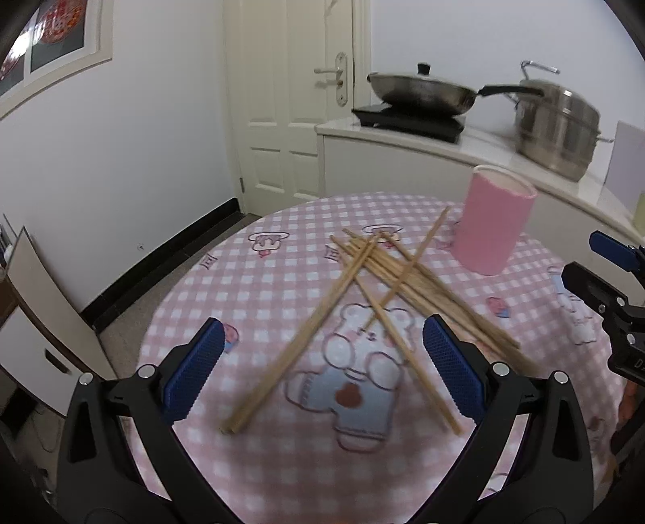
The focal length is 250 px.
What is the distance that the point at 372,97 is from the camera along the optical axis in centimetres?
88.8

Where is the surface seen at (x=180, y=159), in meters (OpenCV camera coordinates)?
(-0.858, -0.529, 1.243)

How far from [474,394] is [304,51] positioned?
127.9 cm

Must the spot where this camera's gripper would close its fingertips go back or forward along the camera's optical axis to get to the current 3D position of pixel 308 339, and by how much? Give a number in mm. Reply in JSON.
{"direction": "forward", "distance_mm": 73}

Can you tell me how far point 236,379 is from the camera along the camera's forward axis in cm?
17.1

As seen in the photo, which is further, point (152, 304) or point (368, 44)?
point (152, 304)

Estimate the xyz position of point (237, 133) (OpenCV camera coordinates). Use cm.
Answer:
(-55.1, -73.1, 139.3)

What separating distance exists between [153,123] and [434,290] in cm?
148.5

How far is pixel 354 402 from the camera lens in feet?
0.516

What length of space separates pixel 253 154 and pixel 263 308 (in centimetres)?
141.7

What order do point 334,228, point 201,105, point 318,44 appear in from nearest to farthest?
point 334,228 < point 318,44 < point 201,105

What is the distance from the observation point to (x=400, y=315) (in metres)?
0.220

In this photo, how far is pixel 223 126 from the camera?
139.4 cm

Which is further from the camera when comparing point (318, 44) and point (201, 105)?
point (201, 105)

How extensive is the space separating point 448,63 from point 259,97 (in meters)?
0.979

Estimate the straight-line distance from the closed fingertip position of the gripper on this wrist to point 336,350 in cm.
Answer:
8.1

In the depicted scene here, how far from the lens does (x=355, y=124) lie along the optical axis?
60.2cm

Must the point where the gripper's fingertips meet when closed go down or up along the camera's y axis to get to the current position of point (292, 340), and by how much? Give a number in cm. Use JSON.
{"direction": "down", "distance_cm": 4.4}

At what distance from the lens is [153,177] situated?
112.5 cm

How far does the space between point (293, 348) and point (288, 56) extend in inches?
49.89

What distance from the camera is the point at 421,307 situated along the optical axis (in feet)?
0.726

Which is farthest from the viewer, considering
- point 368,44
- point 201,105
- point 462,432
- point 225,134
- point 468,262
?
point 225,134

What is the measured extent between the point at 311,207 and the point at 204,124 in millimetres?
1357

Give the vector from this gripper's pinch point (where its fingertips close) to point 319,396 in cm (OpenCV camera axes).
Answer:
(-0.3, 7.5, 3.1)

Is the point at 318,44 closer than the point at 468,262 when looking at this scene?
No

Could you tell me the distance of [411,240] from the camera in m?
0.308

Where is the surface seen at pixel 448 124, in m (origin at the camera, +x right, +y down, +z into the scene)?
(0.297, -0.297, 0.489)
